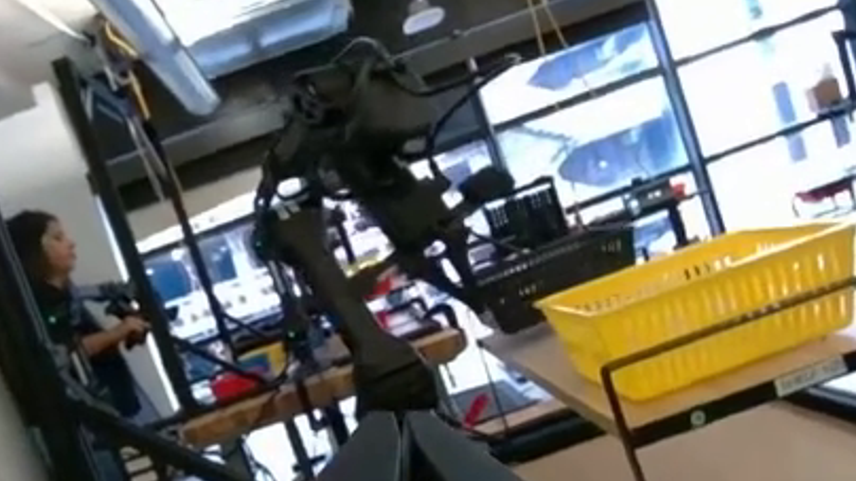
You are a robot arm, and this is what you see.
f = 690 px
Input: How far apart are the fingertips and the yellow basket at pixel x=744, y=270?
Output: about 306 millimeters
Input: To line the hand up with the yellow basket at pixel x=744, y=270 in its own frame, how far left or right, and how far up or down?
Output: right by 188 millimeters / down by 34 millimeters
